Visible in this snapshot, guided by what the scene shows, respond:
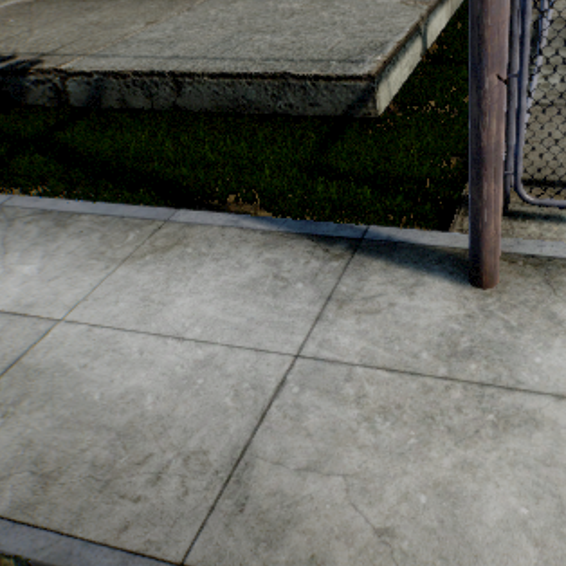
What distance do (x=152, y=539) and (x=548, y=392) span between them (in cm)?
218

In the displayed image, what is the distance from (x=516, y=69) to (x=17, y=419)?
3.95m

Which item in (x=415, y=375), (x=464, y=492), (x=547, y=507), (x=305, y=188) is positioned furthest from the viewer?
(x=305, y=188)

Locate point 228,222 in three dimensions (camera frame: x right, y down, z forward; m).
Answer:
(-0.43, -0.54, 5.21)

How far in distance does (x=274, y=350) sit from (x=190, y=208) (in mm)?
2559

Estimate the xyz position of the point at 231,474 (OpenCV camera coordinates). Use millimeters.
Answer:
(-233, 992, 3147)

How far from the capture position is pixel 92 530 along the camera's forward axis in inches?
122

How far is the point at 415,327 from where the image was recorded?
3.70 m

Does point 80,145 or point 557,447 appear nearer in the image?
point 557,447

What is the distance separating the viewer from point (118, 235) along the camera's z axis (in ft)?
17.6

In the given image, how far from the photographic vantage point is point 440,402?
3.18 m

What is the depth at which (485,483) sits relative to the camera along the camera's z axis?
2.74 m

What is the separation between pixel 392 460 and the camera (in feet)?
9.75

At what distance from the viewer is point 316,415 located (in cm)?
332

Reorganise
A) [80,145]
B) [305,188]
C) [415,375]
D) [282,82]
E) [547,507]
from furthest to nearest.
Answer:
[80,145] > [282,82] > [305,188] > [415,375] > [547,507]

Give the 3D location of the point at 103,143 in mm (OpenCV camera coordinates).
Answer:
(-2018, -1663, 7313)

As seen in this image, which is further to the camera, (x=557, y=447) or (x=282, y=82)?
(x=282, y=82)

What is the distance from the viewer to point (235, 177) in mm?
6026

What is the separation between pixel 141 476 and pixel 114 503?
17cm

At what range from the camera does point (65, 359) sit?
165 inches

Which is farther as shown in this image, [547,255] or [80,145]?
[80,145]

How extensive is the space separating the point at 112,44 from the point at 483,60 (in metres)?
7.17

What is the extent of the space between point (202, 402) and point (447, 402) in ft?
4.74
